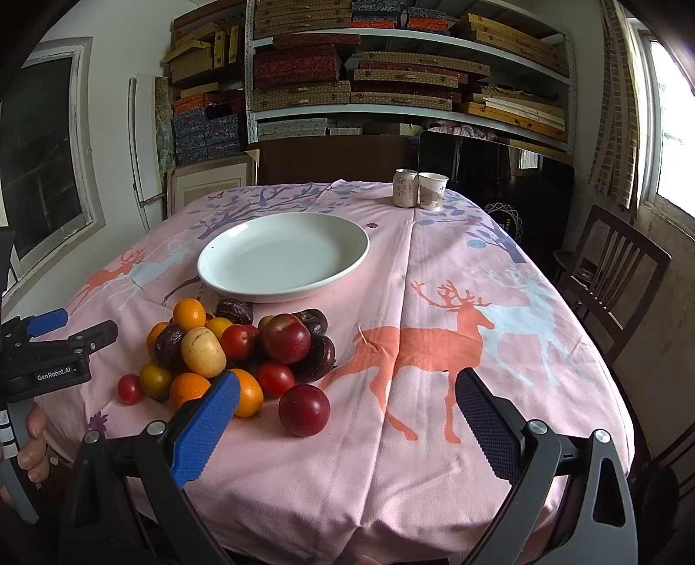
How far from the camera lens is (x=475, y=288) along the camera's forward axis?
341 millimetres

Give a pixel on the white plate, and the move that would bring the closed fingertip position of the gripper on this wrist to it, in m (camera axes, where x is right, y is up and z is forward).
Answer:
(282, 256), offset (-0.106, 0.100, 0.280)

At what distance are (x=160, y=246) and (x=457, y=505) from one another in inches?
25.12

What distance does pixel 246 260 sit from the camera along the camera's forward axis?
0.400 m

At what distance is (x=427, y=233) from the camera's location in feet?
1.611

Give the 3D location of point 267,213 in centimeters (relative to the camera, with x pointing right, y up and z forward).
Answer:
(-19.9, 20.1, 60.3)

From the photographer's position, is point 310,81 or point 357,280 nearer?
point 357,280

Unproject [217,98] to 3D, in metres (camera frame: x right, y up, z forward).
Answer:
(-0.907, 1.357, 1.288)

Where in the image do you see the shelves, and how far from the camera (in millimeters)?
(391, 112), 1144 millimeters

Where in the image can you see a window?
(671, 130)

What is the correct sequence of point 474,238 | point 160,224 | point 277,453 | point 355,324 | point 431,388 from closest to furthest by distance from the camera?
point 277,453 < point 431,388 < point 355,324 < point 474,238 < point 160,224

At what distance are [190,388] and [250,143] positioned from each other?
1.523 m

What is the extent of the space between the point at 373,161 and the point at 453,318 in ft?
3.951

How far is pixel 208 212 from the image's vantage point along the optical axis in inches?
25.20

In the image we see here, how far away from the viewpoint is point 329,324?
290 millimetres

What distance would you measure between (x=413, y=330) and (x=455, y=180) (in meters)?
1.203

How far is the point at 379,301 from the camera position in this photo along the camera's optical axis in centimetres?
32.1

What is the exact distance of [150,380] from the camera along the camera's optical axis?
181 millimetres

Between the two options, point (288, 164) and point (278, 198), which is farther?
point (288, 164)

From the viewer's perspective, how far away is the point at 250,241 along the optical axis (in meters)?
0.444
